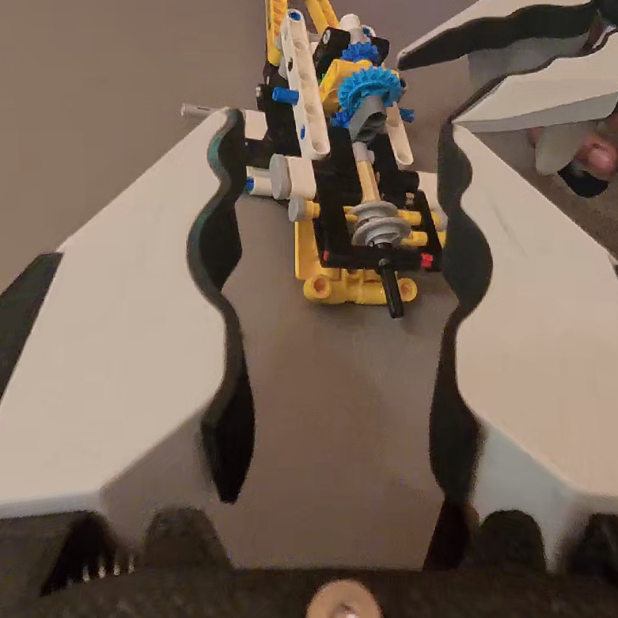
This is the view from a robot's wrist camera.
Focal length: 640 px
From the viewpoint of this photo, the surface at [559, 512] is 6.8 cm away.
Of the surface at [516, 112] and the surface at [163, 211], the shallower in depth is the surface at [163, 211].
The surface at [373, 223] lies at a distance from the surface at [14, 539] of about 14.3 cm.
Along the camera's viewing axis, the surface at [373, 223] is 19.3 cm out.
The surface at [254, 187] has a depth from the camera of 22.8 cm.
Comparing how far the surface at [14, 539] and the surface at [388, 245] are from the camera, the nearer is the surface at [14, 539].
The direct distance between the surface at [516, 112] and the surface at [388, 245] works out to 7.7 cm.
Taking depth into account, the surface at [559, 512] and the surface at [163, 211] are 7.0 cm apart.
